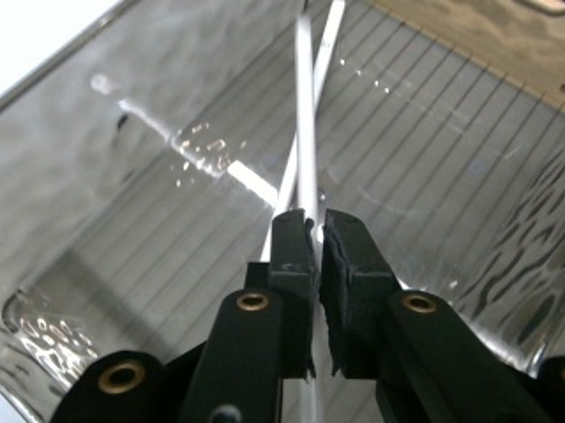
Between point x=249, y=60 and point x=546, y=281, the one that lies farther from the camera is point x=249, y=60.
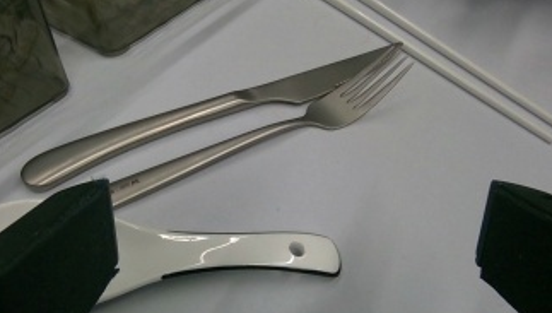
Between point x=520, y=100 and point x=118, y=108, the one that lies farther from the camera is point x=520, y=100.
